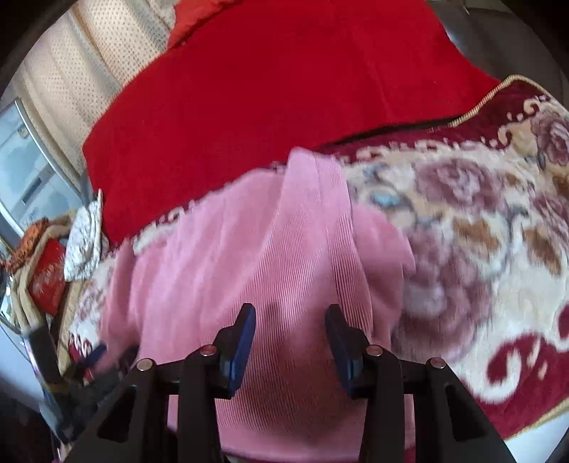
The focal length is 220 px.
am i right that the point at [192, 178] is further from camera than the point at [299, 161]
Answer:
yes
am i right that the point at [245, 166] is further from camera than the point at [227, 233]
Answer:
yes
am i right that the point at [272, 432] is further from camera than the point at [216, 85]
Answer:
no
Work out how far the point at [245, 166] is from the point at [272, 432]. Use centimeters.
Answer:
46.5 centimeters
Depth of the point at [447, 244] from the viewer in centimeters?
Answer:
16.3 centimeters
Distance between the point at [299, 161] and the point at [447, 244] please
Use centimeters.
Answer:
17.3 centimeters
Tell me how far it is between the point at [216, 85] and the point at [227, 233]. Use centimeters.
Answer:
44.9 centimeters
